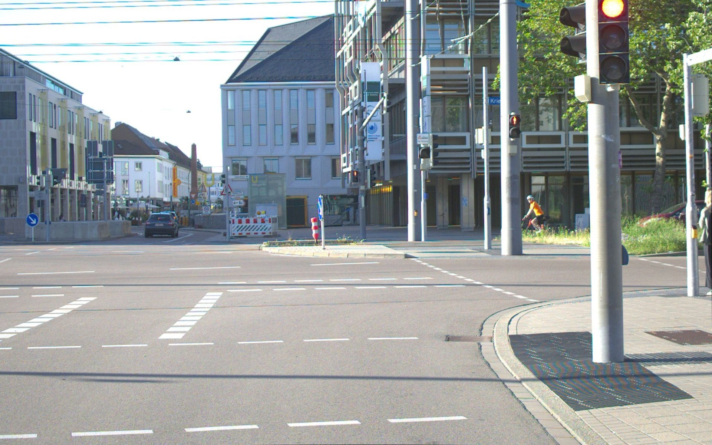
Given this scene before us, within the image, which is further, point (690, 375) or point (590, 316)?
point (590, 316)

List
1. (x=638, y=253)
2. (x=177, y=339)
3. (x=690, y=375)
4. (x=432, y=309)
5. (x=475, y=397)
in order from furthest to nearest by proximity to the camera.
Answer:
1. (x=638, y=253)
2. (x=432, y=309)
3. (x=177, y=339)
4. (x=690, y=375)
5. (x=475, y=397)

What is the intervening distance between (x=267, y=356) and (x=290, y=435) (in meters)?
4.17

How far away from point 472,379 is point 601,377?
43.4 inches

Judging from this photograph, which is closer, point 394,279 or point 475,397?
point 475,397

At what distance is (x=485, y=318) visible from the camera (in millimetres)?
15847

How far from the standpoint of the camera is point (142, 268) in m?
26.4

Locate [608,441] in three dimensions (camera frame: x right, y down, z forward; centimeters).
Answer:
(161, 140, 801)

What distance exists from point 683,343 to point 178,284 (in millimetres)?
11352

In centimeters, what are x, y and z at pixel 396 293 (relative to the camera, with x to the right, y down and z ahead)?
(68, 118, 2000)

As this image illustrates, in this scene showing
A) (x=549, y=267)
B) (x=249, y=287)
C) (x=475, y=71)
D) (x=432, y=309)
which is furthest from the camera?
(x=475, y=71)

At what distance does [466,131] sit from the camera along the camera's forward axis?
6574cm

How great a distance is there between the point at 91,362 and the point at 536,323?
5837 mm

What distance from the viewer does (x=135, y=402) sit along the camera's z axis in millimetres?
9487

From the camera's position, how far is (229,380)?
10.5m

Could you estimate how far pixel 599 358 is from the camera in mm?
11719

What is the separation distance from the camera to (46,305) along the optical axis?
59.3ft

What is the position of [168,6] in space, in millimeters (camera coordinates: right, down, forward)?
(-4976, -5621, 34068)

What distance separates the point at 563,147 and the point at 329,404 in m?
59.2

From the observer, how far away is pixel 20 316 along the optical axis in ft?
54.6

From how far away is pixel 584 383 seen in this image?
10.4 metres

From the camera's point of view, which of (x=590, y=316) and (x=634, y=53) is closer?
(x=590, y=316)

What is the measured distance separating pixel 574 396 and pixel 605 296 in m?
10.1
